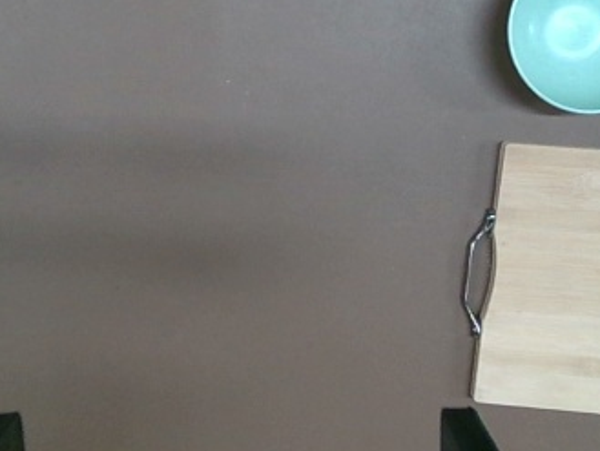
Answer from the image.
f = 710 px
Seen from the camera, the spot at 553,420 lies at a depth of 66.4 centimeters.
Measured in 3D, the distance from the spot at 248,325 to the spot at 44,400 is 21.3 centimeters.
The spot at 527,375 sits 64.9 centimeters from the camera.
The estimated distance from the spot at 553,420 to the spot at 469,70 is 32.8 centimeters.
